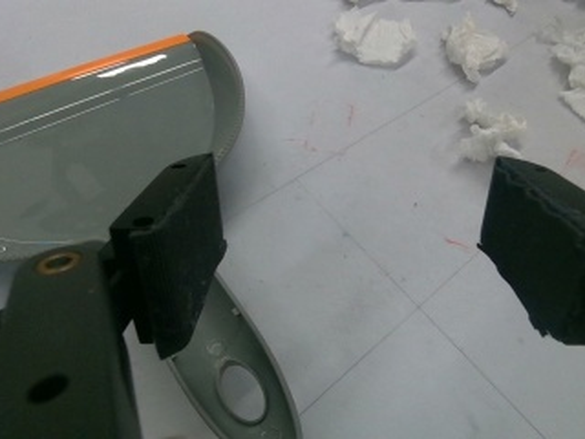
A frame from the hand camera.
[request] Of the dustpan handle near 233,385 and point 448,286, which one is farther from the camera?
[reply] Point 448,286.
[request] By how much does the camera's distance to point 317,202 exceed its distance to point 580,308?
[reply] 137 millimeters.
[request] Point 401,238 — depth?
[reply] 199 millimeters.
[request] How much is the distance from point 401,238 to the dustpan handle near 233,385?
[reply] 106 millimeters.
[request] Of point 538,368 and point 94,299, which is a longer way from the camera?
[reply] Point 538,368.
[request] Give the depth of point 31,353 relative to the camera.
[reply] 59 millimeters.
